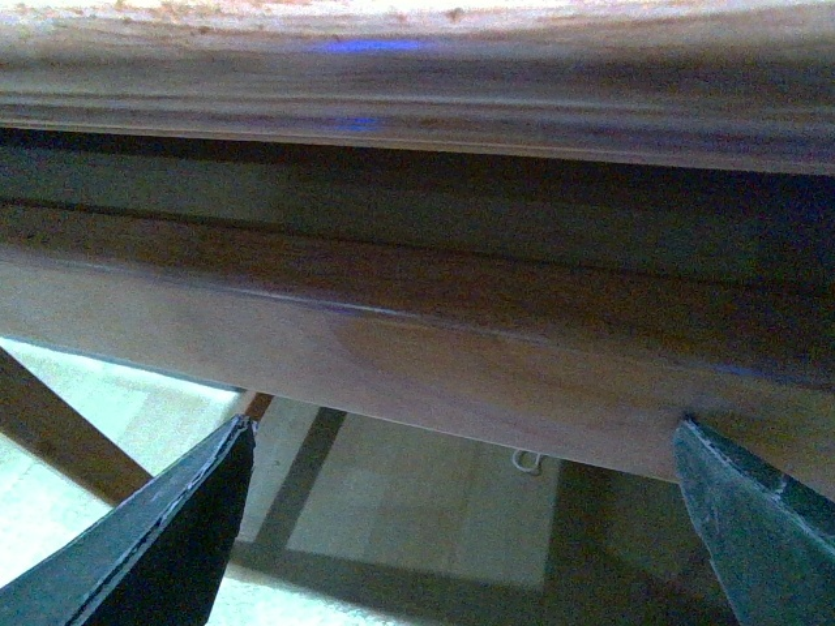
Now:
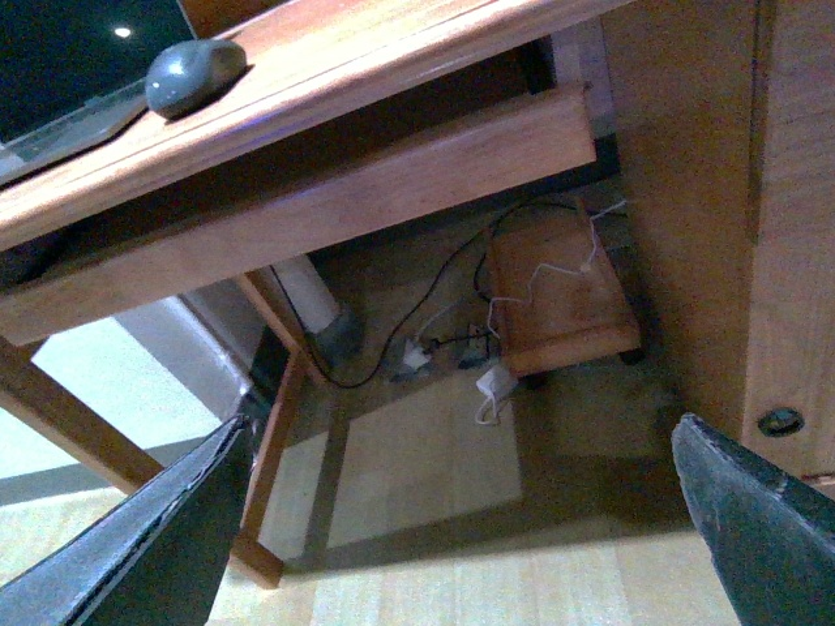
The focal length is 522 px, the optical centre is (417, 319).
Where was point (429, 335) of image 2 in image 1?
hidden
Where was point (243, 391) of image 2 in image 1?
hidden
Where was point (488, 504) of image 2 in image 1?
[496, 577]
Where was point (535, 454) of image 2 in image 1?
[572, 538]
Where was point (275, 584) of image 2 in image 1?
hidden
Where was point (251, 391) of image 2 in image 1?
hidden
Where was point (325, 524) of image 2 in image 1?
[291, 516]
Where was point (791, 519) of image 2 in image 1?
on the gripper
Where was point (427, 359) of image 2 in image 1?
hidden
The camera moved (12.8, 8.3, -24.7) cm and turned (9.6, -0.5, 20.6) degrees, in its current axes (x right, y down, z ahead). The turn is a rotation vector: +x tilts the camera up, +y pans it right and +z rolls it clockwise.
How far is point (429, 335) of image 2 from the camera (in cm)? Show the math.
Same point in image 1: hidden, so can't triangulate
Estimated depth ~ 116.8 cm
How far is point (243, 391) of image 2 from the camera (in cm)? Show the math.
Same point in image 1: hidden, so can't triangulate
Estimated depth ~ 109.2 cm
